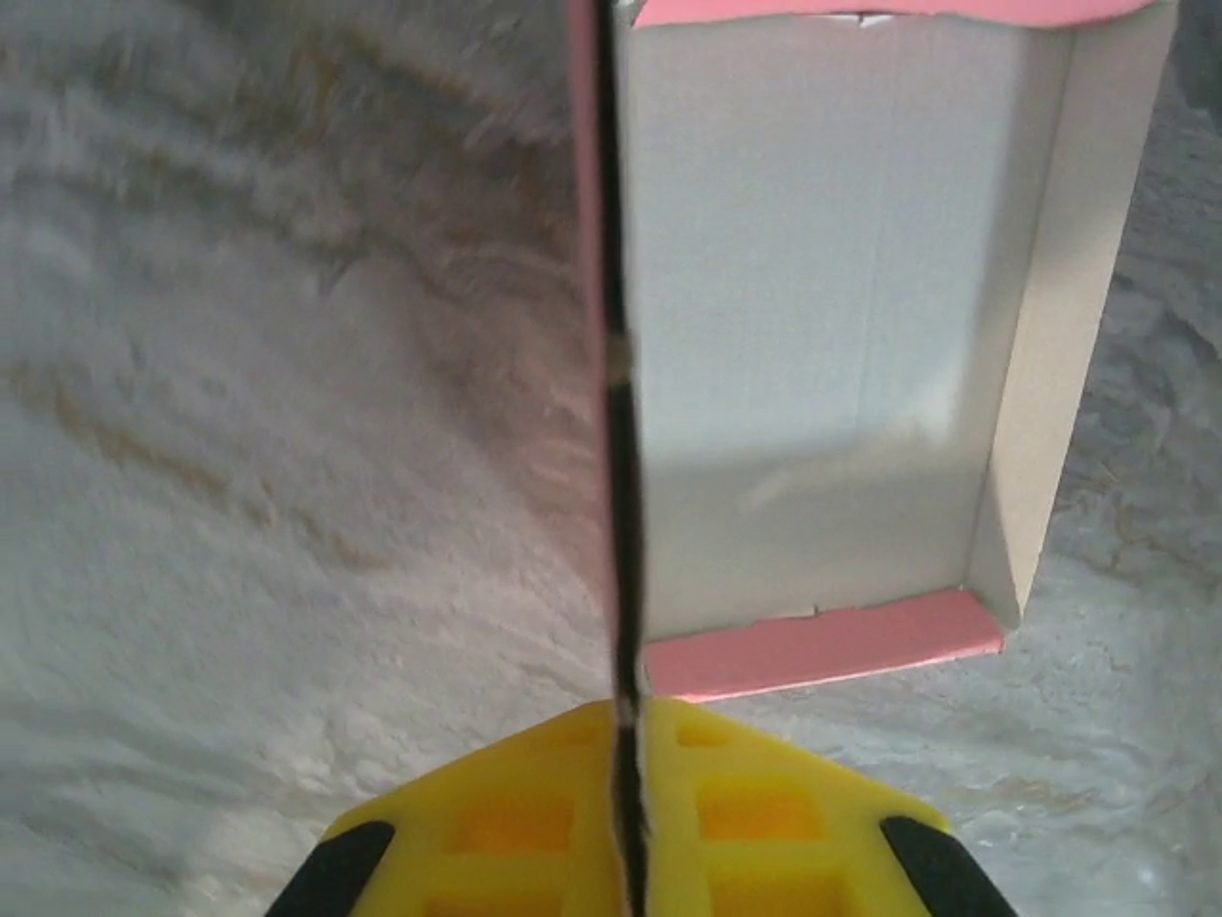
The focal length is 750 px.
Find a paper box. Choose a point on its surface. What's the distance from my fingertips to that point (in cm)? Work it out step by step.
Where the fingertips would meet: at (630, 741), depth ~ 9.3 cm
Paper box: at (875, 214), depth ~ 21.9 cm
Forward = object depth - fingertip depth = 21.9 - 9.3 = 12.6 cm
Right of the fingertips ~ 7.4 cm
Down from the fingertips ~ -10.7 cm
Distance = sqrt(forward**2 + right**2 + down**2) = sqrt(12.6**2 + 7.4**2 + (-10.7)**2) = 18.1 cm
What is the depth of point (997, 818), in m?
0.326
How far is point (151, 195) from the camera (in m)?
0.198
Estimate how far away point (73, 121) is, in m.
0.190
